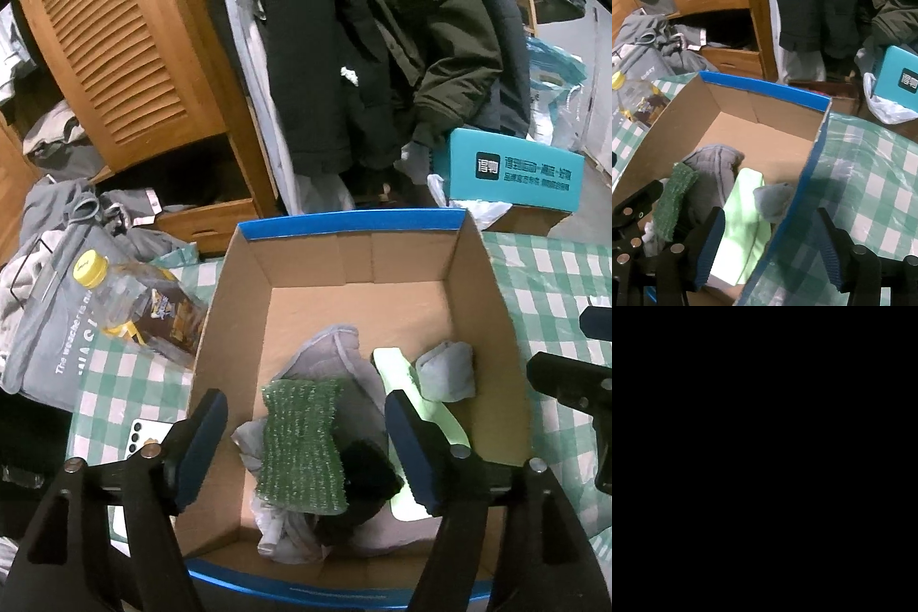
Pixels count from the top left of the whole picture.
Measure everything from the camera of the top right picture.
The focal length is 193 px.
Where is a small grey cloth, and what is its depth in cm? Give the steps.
Position in the image: (773, 201)
Edge pixels: (762, 217), (778, 183)
Apparent size = sqrt((778 - 762)^2 + (217 - 183)^2) = 38 px
Real size ≈ 5.0 cm
Distance from the camera = focal length * real size / apparent size = 193 * 5.0 / 38 = 25.4 cm
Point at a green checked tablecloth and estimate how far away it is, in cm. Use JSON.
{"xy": [901, 180], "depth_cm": 26.4}
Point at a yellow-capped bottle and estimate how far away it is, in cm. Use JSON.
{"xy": [633, 99], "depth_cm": 25.2}
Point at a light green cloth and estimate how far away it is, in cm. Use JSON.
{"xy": [745, 208], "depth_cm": 26.5}
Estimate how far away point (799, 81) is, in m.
0.727
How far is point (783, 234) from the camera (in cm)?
25.9
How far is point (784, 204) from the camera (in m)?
0.239
